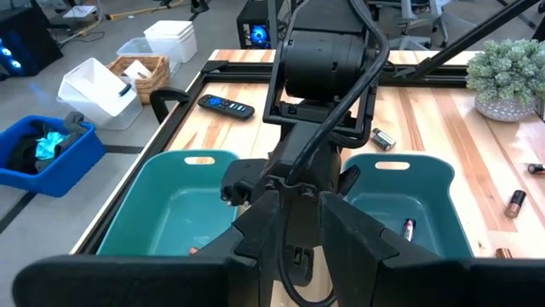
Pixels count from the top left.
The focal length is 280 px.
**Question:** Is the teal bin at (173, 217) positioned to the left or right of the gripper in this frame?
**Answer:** Left.

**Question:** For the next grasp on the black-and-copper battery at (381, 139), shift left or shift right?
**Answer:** I'm going with right.

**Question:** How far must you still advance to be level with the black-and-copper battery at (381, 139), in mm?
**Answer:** 391 mm or so.

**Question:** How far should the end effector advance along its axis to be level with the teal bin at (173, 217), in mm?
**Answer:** 275 mm in the pointing direction.

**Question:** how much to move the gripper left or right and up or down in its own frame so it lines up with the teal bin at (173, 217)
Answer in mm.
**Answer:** In the gripper's own frame, pointing the fingers straight at the teal bin at (173, 217) calls for a shift of 171 mm to the left and 181 mm down.

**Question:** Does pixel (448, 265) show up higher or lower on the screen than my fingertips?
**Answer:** Pixel (448, 265) is lower in the picture.

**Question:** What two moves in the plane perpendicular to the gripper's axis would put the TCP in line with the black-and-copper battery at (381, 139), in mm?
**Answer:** It's 183 mm to the right and 89 mm down in the gripper's frame.

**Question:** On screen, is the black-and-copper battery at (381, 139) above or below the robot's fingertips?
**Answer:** In the picture, the black-and-copper battery at (381, 139) is above the robot's fingertips.

